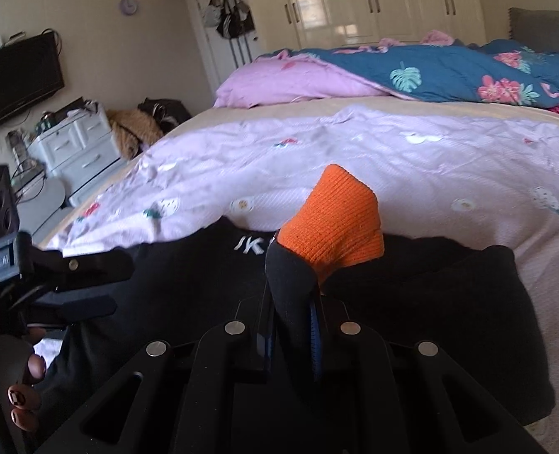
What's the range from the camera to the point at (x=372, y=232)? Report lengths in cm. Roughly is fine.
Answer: 11 centimetres
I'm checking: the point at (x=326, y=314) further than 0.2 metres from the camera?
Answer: no
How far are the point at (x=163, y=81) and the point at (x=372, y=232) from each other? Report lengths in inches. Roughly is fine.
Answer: 113 inches
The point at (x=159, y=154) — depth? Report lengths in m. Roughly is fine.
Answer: 0.64 metres
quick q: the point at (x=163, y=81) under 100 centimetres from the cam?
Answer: no
